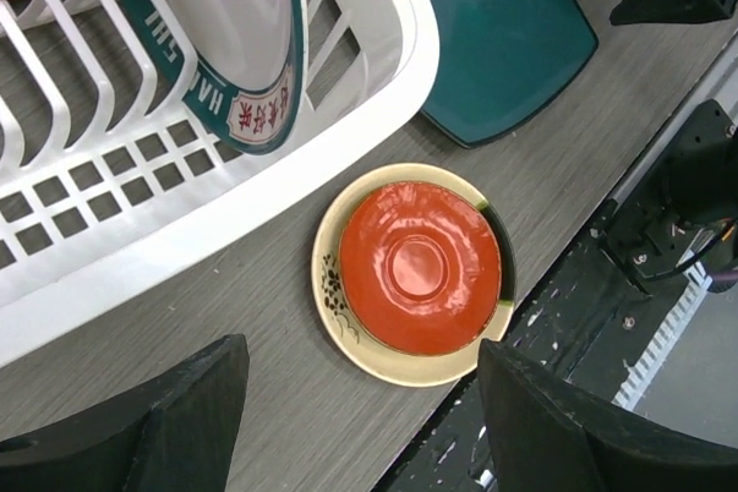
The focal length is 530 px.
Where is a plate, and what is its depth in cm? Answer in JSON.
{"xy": [406, 370], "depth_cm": 34.8}
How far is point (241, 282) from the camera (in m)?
0.334
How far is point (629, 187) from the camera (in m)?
0.453
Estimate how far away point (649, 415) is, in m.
0.436
